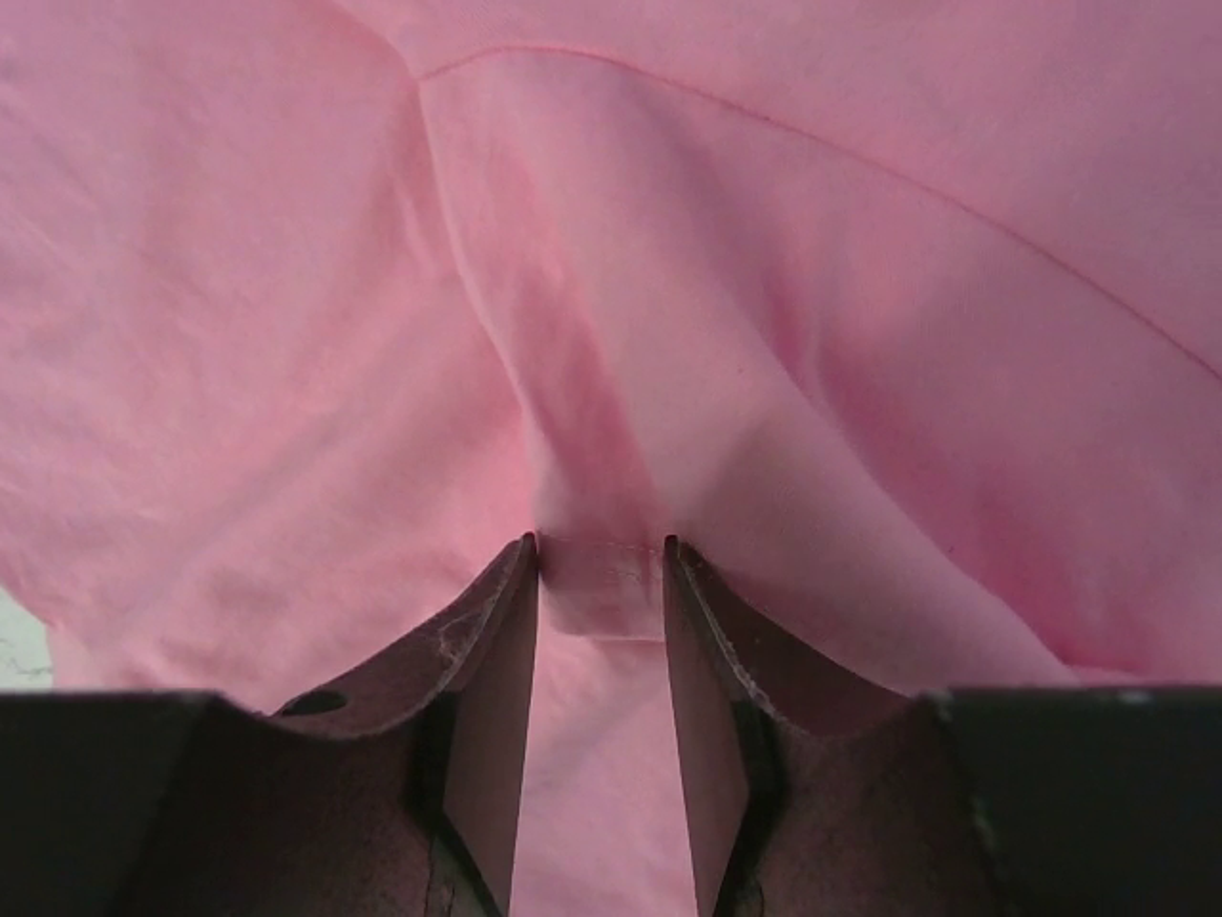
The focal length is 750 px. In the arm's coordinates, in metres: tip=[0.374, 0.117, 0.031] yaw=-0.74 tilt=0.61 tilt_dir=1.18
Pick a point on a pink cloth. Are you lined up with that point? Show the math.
Pink cloth: pixel (833, 291)
Going straight down, the gripper lands at: (603, 555)
Gap right in the image ~ 0.043 m
Gap up in the image ~ 0.053 m
Image right, in the arm's axes = (cos(yaw), sin(yaw)) = (cos(-0.74), sin(-0.74)) = (0.738, -0.674)
Image up, in the arm's axes = (-sin(yaw), cos(yaw)) = (0.674, 0.738)
Move = gap right * image right + gap up * image up = 0.043 * (0.738, -0.674) + 0.053 * (0.674, 0.738) = (0.067, 0.010) m
Goal = tip + move = (0.374, 0.117) + (0.067, 0.010) = (0.441, 0.127) m
Distance to move = sqrt(0.067**2 + 0.010**2) = 0.068 m
Lined up (within 0.02 m)? 0.068 >= 0.02, so no
